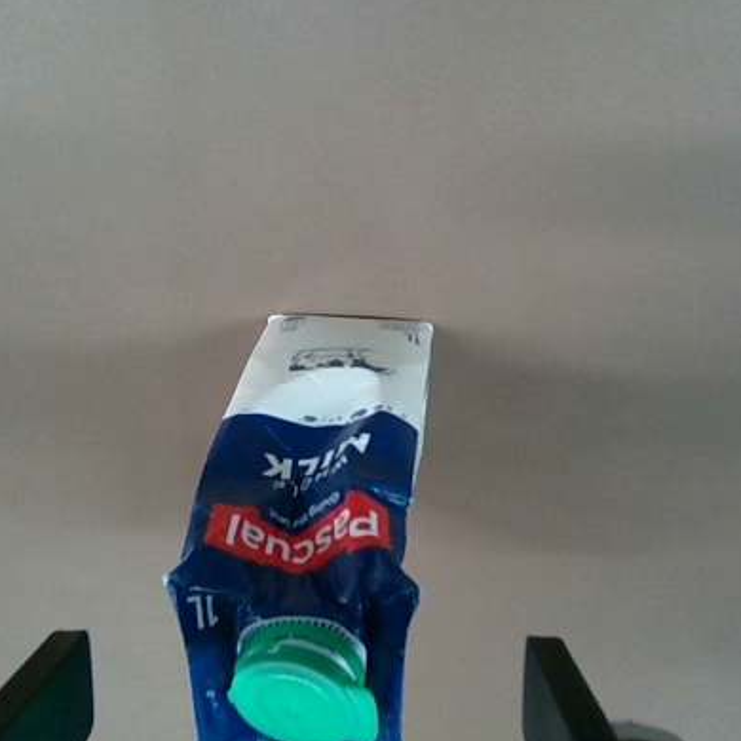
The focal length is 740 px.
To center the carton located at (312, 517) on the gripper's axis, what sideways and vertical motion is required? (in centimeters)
left 0.2; up 2.1
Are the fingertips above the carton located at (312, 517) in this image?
no
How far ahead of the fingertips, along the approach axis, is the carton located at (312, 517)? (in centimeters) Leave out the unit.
3.4
